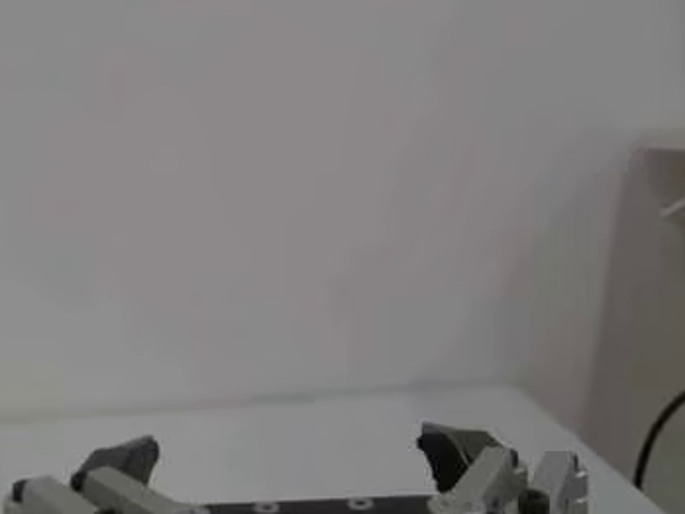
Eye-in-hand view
Camera distance of the spot at pixel (678, 352)? -> approximately 0.599 m
Tell me the distance from the viewpoint to the spot at pixel (470, 279). -> approximately 0.595 m
Find the depth of the spot at pixel (640, 367). -> approximately 0.615 m
Tell me: the spot at pixel (320, 462) or the spot at pixel (676, 218), which is nearer the camera? -> the spot at pixel (320, 462)
depth from camera for the spot at pixel (6, 365) -> approximately 0.534 m
Compute the norm of the vector from the spot at pixel (470, 279) to the spot at pixel (640, 367). -> approximately 0.175 m
Please report the distance between the lens and the spot at pixel (132, 218). -> approximately 0.529 m
